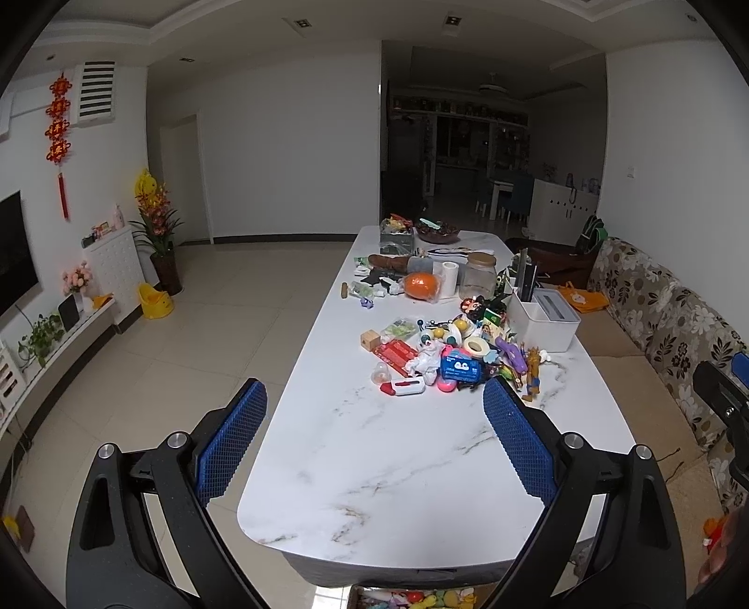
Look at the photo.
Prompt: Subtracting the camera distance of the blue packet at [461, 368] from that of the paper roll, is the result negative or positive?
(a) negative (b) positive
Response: b

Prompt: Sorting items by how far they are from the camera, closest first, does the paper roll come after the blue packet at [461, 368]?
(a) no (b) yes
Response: b

